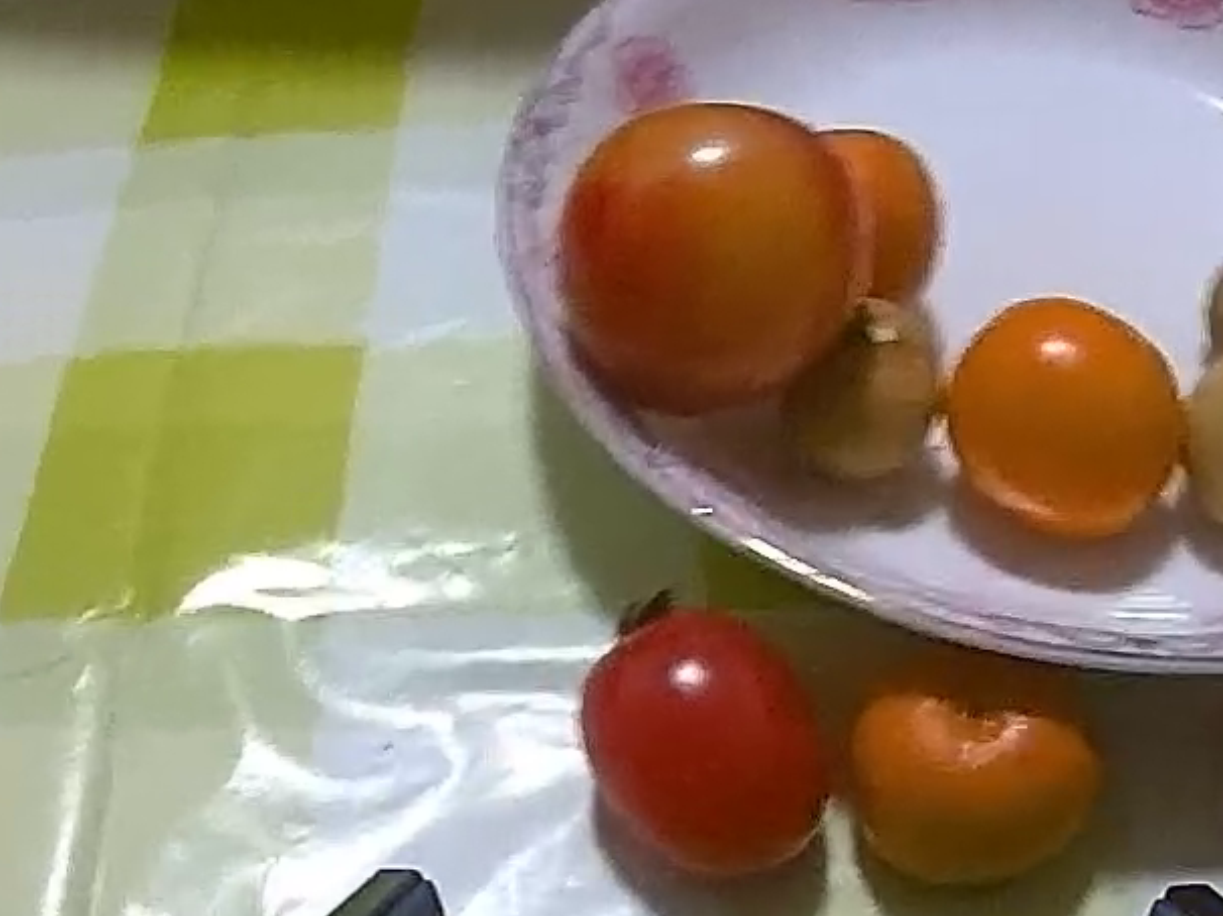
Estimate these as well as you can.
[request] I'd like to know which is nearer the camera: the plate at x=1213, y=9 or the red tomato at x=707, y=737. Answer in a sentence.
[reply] From the camera's viewpoint, the closer of the plate at x=1213, y=9 and the red tomato at x=707, y=737 is the red tomato.
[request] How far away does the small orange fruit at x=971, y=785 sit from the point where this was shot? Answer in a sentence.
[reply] The estimated depth of the small orange fruit at x=971, y=785 from the camera is 0.188 metres.
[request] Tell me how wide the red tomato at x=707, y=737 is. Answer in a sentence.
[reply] From the image, the width of the red tomato at x=707, y=737 is estimated at 0.029 metres.
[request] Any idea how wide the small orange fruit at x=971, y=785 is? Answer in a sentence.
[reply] To grasp the small orange fruit at x=971, y=785, the gripper must open about 0.033 metres.
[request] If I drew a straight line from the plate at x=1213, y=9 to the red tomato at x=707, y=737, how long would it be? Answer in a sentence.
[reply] Taking depth into account, the plate at x=1213, y=9 and the red tomato at x=707, y=737 are 0.194 metres apart.
